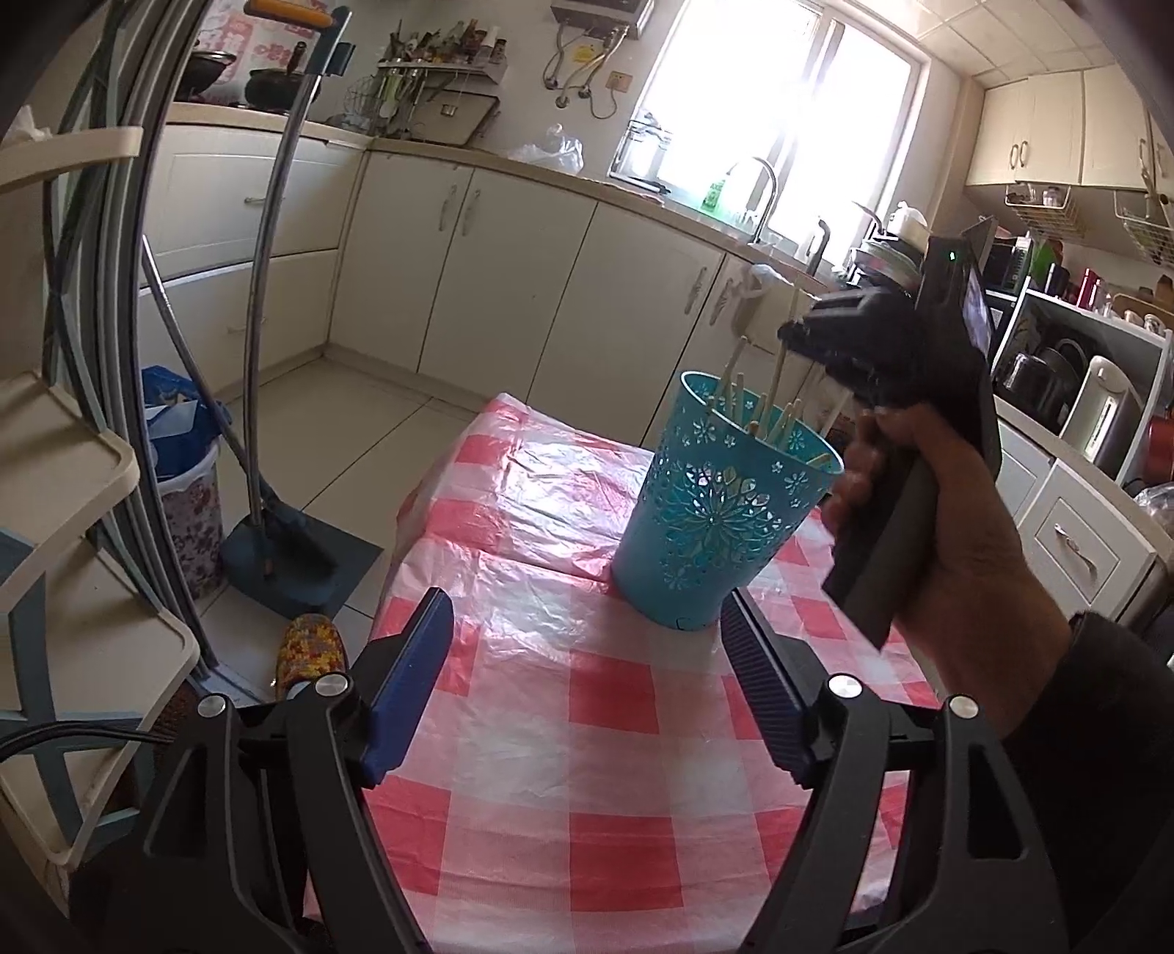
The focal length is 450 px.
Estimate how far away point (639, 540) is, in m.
0.314
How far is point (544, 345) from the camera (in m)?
1.268
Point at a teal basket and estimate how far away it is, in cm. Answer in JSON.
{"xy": [719, 505], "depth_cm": 26.1}
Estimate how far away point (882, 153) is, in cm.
124.4
